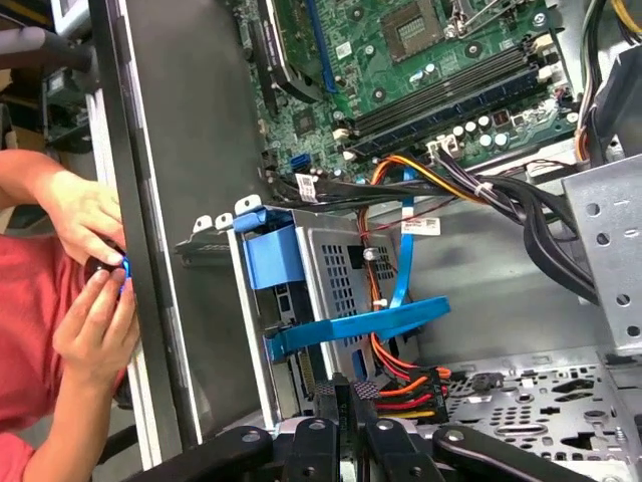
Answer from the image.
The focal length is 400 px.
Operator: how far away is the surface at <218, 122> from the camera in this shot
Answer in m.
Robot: 0.323 metres
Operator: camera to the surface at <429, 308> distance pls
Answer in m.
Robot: 0.171 metres
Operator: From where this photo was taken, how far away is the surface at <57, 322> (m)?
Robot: 0.697 metres
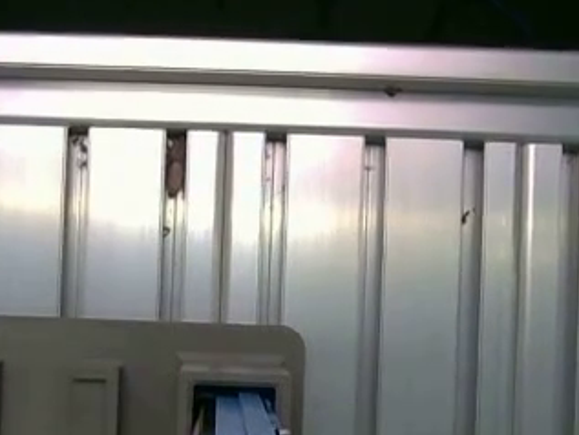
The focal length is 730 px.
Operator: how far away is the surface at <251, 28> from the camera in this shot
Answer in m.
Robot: 1.141 metres
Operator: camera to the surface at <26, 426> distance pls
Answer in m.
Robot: 0.265 metres
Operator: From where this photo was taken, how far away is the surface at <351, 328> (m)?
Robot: 0.293 metres
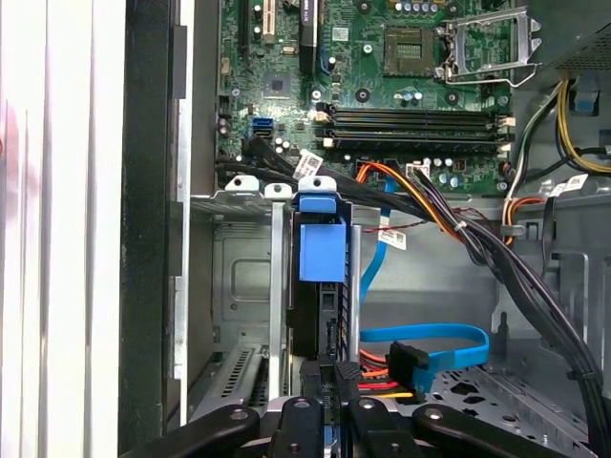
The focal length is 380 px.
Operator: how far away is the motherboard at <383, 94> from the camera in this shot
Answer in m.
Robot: 0.316 metres
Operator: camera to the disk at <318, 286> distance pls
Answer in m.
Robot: 0.180 metres
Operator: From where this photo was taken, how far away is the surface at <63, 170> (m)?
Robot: 0.331 metres
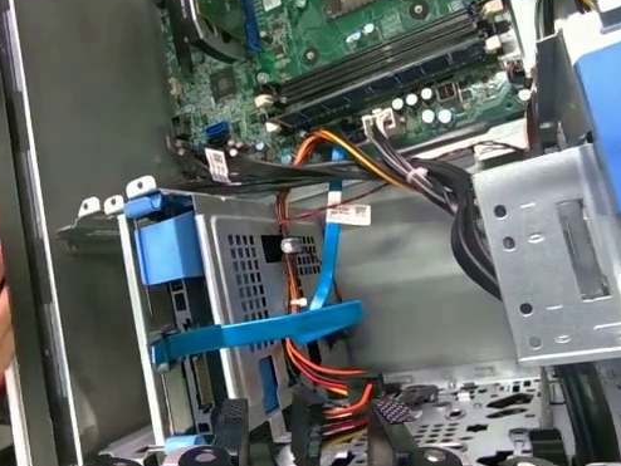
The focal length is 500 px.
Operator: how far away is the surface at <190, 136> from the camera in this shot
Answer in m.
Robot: 0.381 metres
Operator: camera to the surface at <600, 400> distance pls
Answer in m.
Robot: 0.160 metres
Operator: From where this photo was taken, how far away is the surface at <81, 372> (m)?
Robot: 0.253 metres
